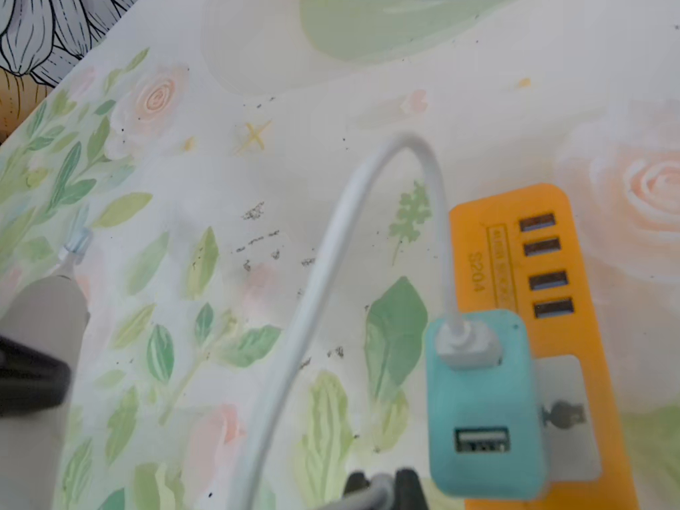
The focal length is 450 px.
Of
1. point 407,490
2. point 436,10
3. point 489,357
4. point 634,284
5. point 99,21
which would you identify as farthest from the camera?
point 99,21

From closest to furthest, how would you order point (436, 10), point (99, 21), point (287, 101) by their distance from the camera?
point (436, 10) → point (287, 101) → point (99, 21)

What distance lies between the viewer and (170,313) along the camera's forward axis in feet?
0.949

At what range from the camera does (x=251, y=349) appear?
0.247 meters

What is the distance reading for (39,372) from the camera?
10.7 centimetres

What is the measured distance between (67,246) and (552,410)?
36.4 cm

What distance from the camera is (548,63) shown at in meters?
0.222

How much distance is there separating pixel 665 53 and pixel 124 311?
340 millimetres

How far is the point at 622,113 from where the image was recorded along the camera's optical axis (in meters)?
0.193

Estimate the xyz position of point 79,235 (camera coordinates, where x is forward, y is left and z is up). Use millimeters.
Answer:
(379, 206, 16)

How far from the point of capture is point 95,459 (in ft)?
0.893

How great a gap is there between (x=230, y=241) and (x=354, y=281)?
9.7 cm

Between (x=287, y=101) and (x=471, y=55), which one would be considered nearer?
(x=471, y=55)

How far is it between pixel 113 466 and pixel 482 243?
23.1cm

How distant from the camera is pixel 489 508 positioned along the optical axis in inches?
5.31

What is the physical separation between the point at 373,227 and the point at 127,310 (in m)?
0.178

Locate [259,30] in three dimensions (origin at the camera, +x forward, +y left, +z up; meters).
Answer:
(0.371, 0.066, 0.174)

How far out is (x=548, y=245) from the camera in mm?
158

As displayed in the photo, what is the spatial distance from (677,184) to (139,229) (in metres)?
0.330

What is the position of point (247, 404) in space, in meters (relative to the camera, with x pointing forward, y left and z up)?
(0.235, 0.045, -0.070)

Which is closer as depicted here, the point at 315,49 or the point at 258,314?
the point at 258,314

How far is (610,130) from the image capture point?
193 mm

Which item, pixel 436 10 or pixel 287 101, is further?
pixel 287 101
